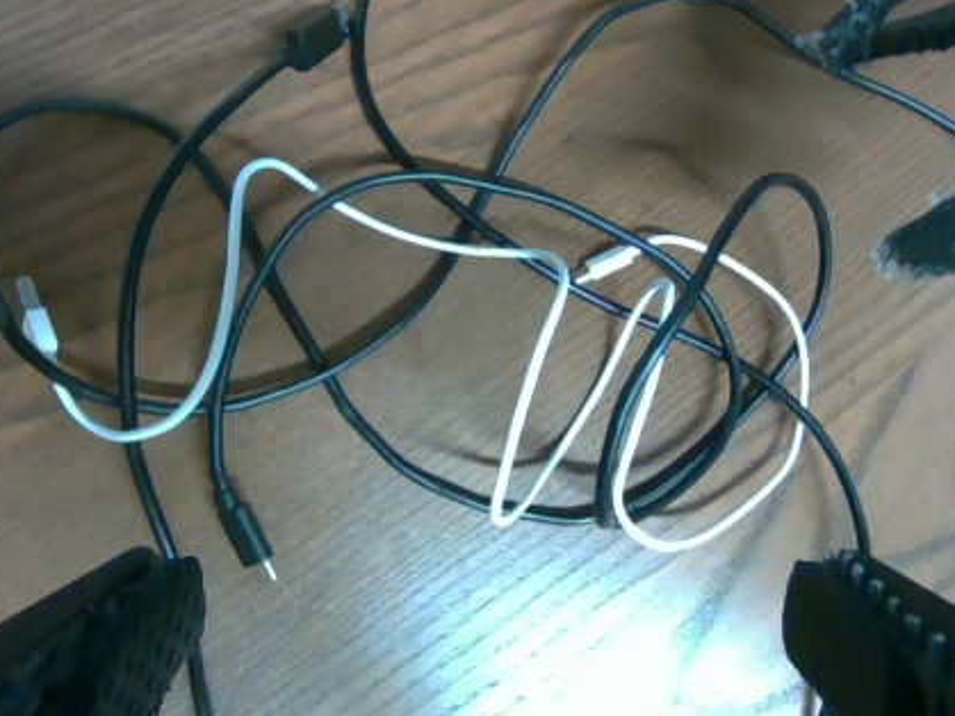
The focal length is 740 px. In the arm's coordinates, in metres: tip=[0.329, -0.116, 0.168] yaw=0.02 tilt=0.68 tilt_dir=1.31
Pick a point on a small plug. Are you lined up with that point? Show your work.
Small plug: pixel (320, 35)
Where the gripper would land if lowered vertically: (390, 516)
Gap right in the image ≈ -0.034 m
Gap up in the image ≈ 0.178 m
Image right, in the arm's axes = (cos(yaw), sin(yaw)) = (cos(0.02), sin(0.02)) = (1.000, 0.020)
Image up, in the arm's axes = (-sin(yaw), cos(yaw)) = (-0.020, 1.000)
Move = gap right · image right + gap up · image up = -0.034 · (1.000, 0.020) + 0.178 · (-0.020, 1.000) = (-0.038, 0.177) m
Target = tip + move = (0.329, -0.116) + (-0.038, 0.177) = (0.291, 0.061) m
Length of the move = √((-0.038)² + 0.177²) = 0.181 m
Lined up (within 0.02 m)? 0.181 ≥ 0.02, so no
